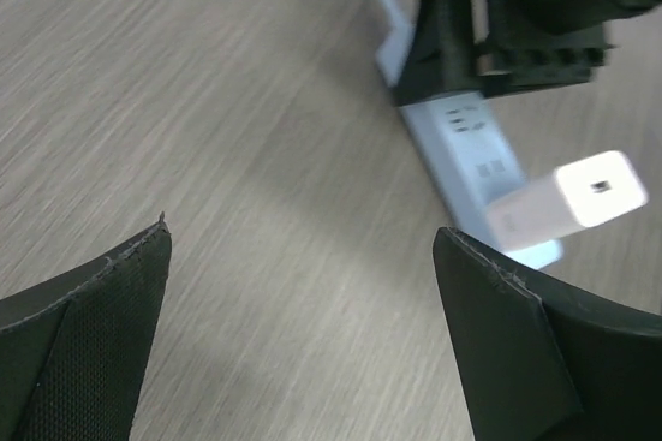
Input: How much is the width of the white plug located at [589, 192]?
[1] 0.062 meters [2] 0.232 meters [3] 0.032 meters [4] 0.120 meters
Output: [3] 0.032 meters
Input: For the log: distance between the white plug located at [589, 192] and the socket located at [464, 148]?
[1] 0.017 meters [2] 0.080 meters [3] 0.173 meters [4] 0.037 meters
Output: [2] 0.080 meters
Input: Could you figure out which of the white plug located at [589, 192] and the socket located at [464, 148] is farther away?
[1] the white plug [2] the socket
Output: [2] the socket
